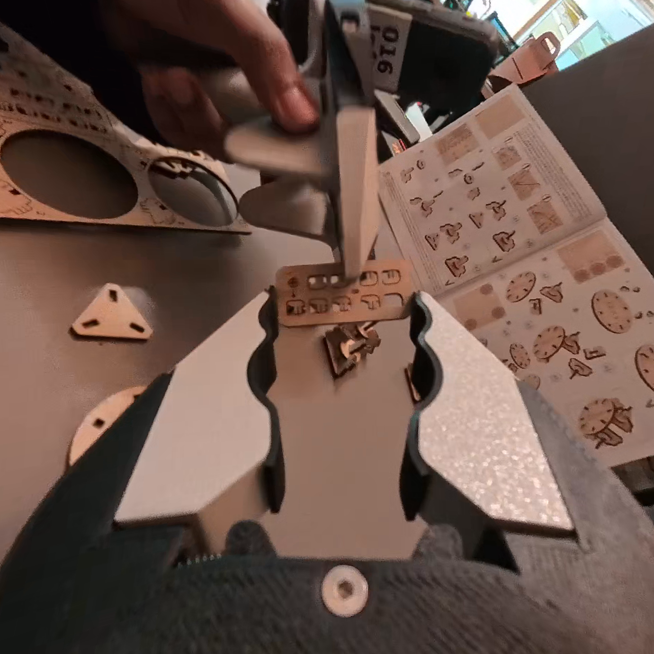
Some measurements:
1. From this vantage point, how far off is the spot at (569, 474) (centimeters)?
6.7
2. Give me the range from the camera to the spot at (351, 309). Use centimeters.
14.7
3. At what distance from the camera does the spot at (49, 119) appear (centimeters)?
19.4
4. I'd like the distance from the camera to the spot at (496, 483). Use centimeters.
6.6
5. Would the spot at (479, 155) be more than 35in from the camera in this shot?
No.
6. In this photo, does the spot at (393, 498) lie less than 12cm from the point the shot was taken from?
No.
